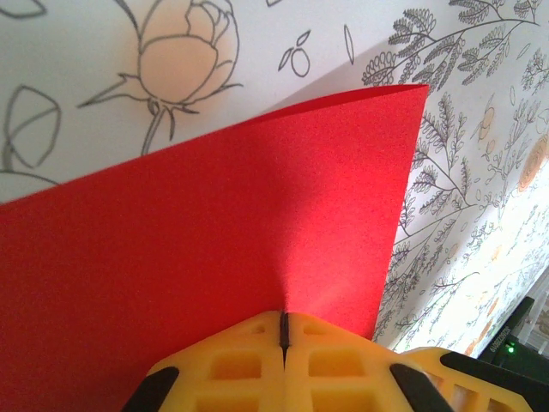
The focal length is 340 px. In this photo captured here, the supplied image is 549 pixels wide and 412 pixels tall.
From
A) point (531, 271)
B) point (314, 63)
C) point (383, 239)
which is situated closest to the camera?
point (314, 63)

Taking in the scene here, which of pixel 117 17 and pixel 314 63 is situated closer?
pixel 117 17

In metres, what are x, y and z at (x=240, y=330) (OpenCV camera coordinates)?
(-0.009, 0.029, 0.078)

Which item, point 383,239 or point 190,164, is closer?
point 190,164

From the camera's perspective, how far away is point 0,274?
0.046m

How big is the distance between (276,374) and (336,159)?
0.161 ft

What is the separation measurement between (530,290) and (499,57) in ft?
1.502

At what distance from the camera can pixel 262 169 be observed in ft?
0.225

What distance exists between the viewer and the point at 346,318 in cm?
11.7

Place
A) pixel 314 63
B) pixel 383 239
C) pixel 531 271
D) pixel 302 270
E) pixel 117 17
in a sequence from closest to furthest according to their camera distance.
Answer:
1. pixel 117 17
2. pixel 314 63
3. pixel 302 270
4. pixel 383 239
5. pixel 531 271

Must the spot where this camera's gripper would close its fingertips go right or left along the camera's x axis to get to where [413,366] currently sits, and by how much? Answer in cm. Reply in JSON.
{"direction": "right", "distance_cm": 2.4}

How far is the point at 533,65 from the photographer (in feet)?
0.486

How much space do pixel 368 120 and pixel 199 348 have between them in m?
0.066

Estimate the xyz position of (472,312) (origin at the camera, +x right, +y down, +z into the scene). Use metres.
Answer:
(0.155, 0.084, 0.263)

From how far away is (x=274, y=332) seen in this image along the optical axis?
0.251 ft

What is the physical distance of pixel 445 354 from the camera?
0.124 metres

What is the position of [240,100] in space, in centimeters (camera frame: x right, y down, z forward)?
(-0.7, -1.9, 6.1)

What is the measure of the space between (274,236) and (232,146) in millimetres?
25

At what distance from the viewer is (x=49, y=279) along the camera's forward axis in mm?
51

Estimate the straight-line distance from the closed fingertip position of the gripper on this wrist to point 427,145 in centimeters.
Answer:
7.6

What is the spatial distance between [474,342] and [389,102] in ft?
1.088

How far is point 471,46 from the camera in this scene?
0.351 feet

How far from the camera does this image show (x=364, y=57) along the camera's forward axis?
0.254ft

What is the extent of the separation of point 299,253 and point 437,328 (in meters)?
0.170

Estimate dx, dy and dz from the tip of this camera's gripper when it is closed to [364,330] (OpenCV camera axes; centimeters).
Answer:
(3.2, 1.3, 3.5)

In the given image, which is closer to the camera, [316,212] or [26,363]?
[26,363]

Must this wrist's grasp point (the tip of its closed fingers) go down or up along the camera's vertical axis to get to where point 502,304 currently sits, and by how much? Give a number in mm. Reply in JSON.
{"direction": "down", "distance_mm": 67}
